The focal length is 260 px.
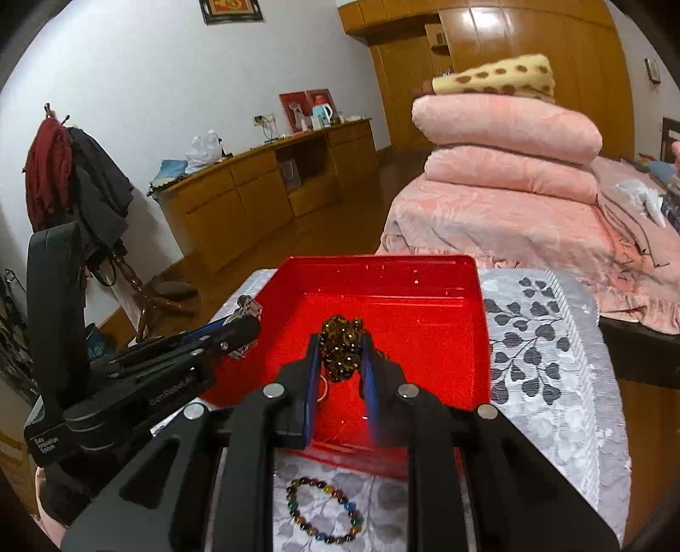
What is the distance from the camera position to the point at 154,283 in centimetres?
140.0

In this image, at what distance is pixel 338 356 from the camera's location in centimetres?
11.9

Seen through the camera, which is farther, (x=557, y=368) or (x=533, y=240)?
(x=533, y=240)

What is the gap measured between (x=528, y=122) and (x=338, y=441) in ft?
2.808

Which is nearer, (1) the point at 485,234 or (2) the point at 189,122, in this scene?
(1) the point at 485,234

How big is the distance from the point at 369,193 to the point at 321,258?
1.958m

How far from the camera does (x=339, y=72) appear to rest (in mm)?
2472

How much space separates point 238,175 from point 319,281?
142.7 centimetres

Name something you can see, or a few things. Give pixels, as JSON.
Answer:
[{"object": "multicolour bead bracelet", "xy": [324, 509]}, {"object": "bunched brown bead string", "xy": [340, 348]}]

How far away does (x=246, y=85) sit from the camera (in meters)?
1.703

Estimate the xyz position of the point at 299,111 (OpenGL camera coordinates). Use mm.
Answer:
(-413, 1662, -2198)

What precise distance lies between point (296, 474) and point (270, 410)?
176mm

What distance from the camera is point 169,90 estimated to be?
1209 mm

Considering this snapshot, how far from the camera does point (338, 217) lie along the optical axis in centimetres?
185.9

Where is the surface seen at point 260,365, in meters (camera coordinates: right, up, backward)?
(-0.097, -0.105, -0.293)

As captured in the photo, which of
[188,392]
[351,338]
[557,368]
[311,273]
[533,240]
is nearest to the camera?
[188,392]

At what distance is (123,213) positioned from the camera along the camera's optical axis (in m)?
1.145

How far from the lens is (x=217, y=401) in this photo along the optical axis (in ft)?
0.723
